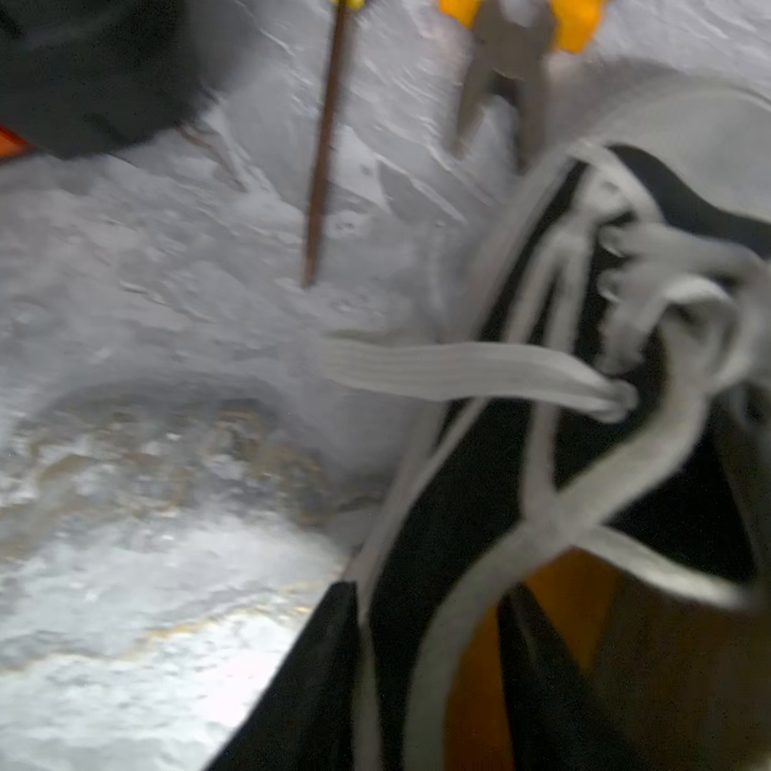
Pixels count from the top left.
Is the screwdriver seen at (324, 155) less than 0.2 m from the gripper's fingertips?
Yes.
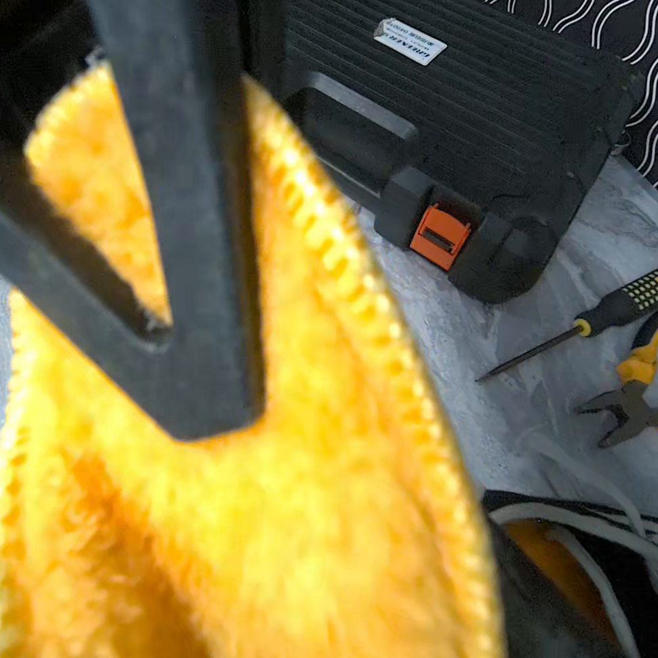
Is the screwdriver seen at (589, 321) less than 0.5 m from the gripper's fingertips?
Yes.
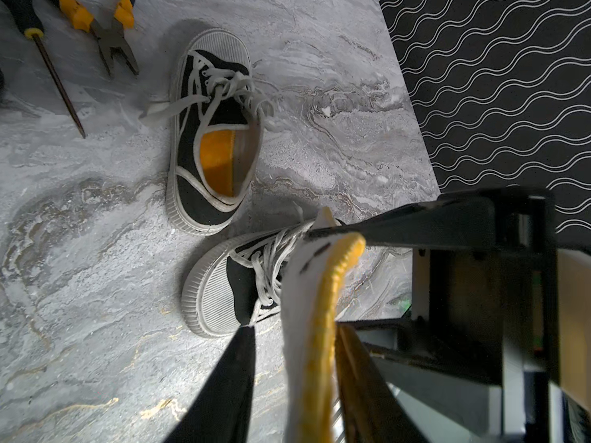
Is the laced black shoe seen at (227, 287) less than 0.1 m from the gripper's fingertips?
No.
